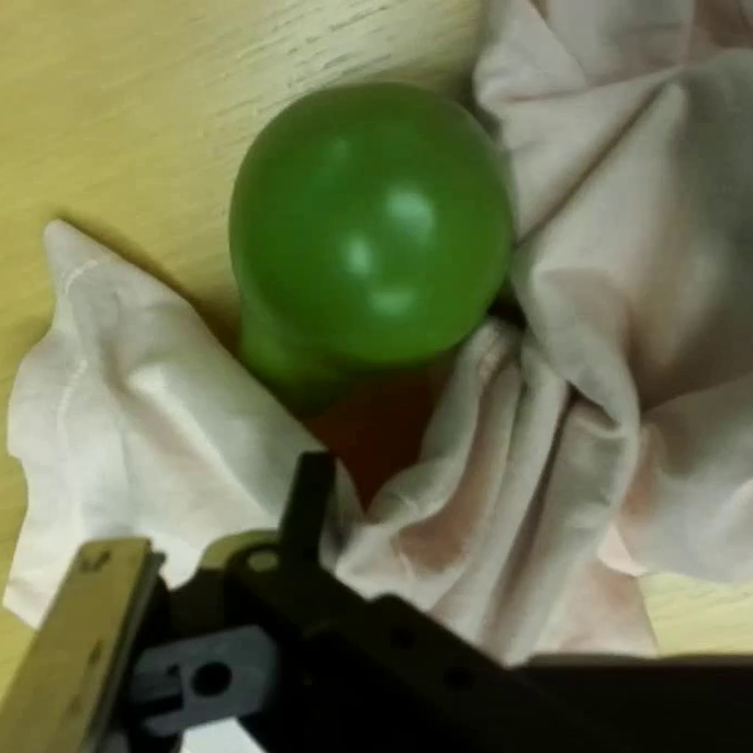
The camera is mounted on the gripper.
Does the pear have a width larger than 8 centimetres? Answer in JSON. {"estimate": false}
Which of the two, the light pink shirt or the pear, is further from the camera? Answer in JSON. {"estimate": "light pink shirt"}
